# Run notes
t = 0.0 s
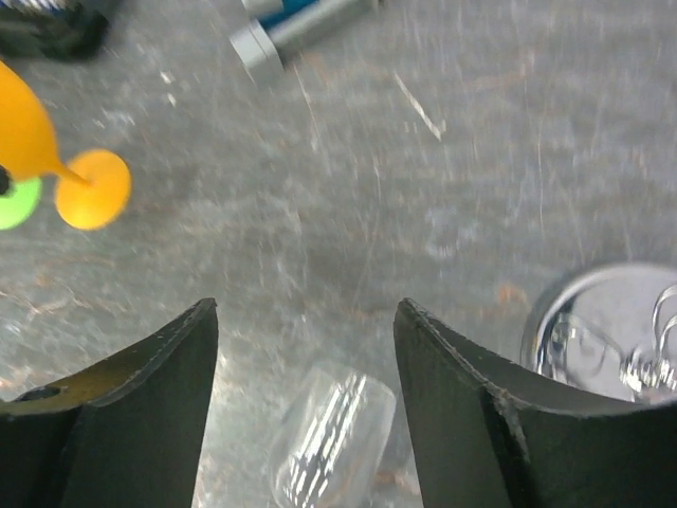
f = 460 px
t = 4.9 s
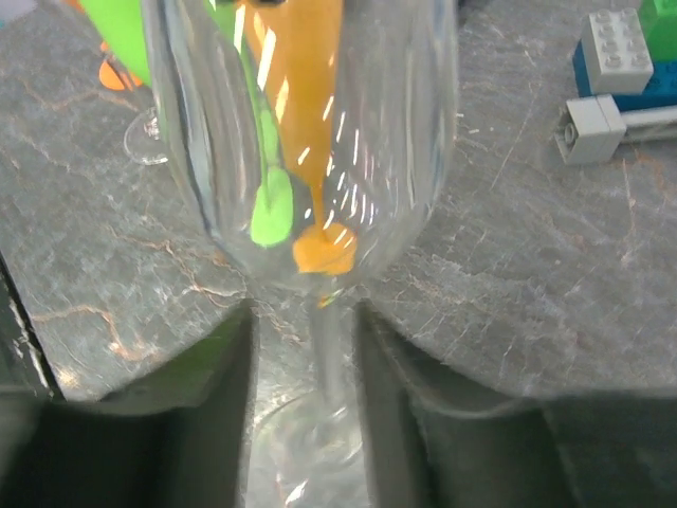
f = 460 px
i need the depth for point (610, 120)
About 31 cm.

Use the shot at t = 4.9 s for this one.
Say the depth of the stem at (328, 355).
About 28 cm.

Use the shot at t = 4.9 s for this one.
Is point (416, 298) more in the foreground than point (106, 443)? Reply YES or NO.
NO.

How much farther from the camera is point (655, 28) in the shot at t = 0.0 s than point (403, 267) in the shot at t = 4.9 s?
7 cm.

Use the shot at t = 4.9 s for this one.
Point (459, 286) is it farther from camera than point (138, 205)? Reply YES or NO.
NO.

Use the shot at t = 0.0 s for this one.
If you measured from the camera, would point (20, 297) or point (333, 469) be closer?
Point (333, 469).

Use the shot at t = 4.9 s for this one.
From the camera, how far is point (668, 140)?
About 33 cm.

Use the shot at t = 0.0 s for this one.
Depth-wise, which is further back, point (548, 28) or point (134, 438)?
Point (548, 28).

